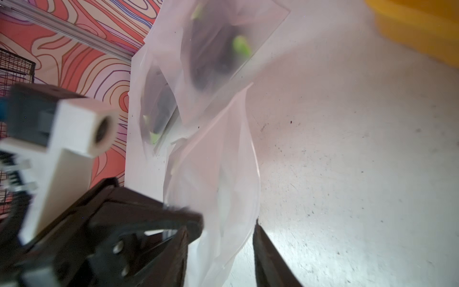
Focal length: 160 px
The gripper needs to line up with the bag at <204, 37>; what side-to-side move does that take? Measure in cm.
left: 3.3 cm

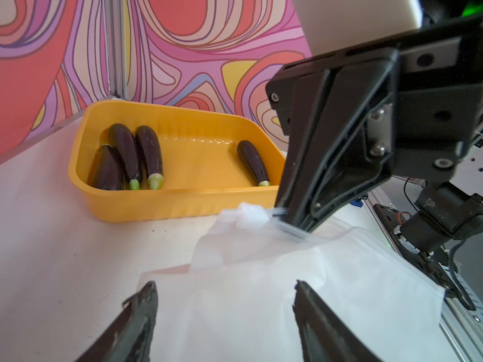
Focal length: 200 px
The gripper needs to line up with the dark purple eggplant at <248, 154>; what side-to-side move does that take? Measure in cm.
right: 5.3 cm

